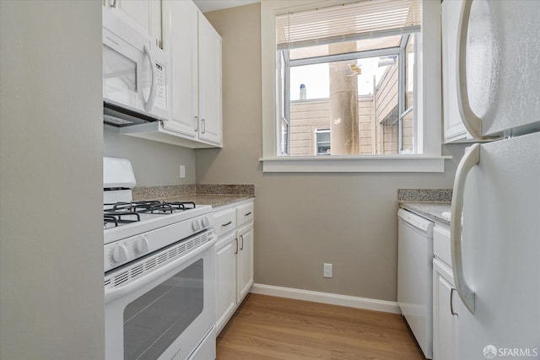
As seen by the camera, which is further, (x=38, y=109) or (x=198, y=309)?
(x=198, y=309)

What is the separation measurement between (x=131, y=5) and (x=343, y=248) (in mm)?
2259

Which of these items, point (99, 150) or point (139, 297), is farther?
point (139, 297)

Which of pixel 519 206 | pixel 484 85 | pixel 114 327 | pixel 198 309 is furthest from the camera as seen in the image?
pixel 198 309

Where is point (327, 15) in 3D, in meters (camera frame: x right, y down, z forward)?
(0.52, -1.49, 2.19)

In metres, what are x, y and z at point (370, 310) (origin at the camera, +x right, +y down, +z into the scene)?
(0.86, 1.12, 2.05)

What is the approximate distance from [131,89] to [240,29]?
1572mm

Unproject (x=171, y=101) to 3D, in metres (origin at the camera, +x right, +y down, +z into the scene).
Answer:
(-0.66, -0.53, 1.63)

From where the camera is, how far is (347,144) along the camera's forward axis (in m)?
2.29

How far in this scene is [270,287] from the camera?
90.1 inches

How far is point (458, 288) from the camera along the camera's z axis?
61 centimetres

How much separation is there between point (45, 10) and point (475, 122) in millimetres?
946

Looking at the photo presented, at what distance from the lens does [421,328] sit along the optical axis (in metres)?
1.47

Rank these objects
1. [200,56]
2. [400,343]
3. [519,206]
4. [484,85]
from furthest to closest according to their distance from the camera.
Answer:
[200,56], [400,343], [484,85], [519,206]

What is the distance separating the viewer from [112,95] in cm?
111

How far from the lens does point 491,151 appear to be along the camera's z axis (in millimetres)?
547

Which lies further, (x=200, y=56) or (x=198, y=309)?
(x=200, y=56)

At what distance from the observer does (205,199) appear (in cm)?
193

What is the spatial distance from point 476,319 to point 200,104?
200cm

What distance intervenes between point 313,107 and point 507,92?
1987 millimetres

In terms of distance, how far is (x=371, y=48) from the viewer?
226 centimetres

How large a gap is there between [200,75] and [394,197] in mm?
1918

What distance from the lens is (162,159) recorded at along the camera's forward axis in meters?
2.05
